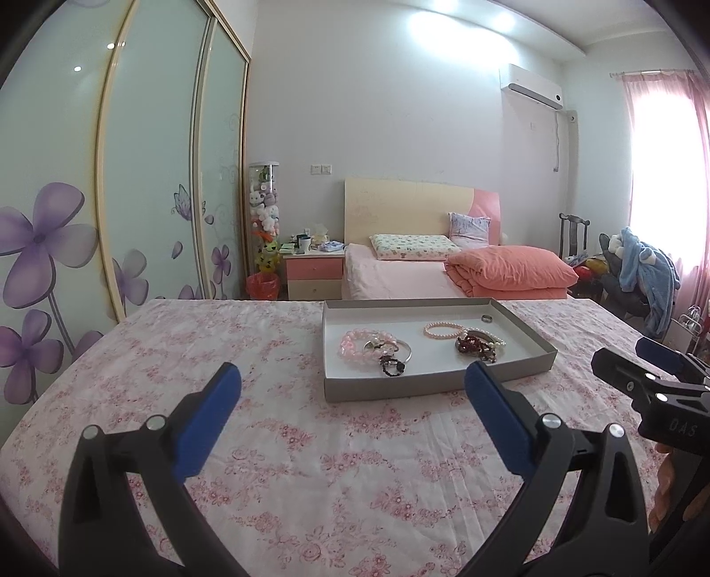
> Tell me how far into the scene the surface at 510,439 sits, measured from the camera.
That's 6.6 centimetres.
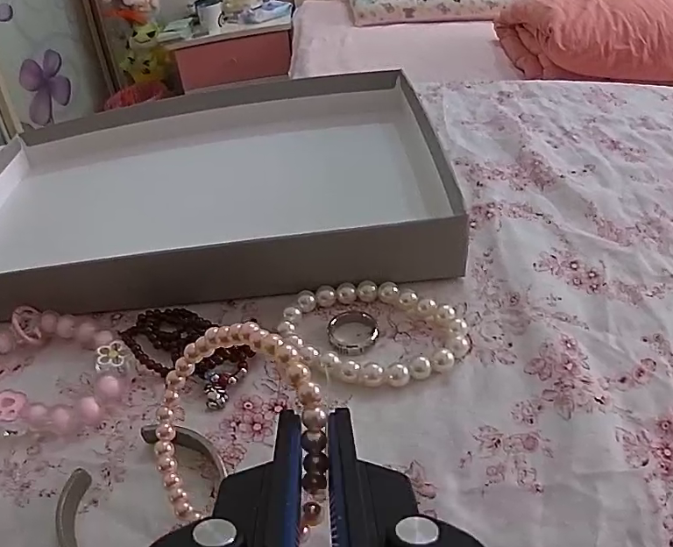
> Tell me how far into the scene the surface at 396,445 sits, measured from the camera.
That's 18.7 centimetres.
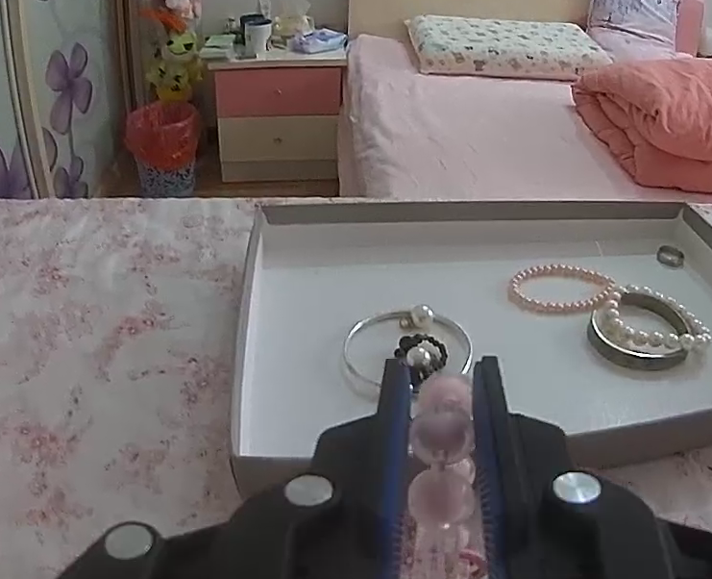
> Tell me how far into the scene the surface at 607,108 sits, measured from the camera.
That's 140.7 centimetres.
